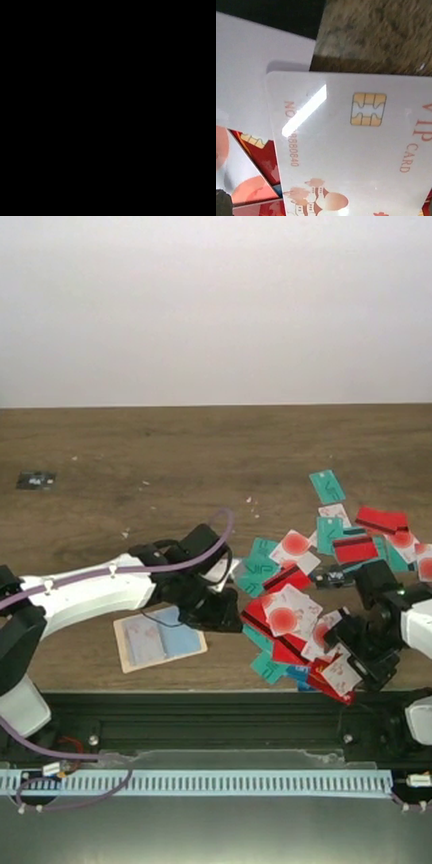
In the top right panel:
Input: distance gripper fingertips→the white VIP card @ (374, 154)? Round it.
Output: 3 centimetres.
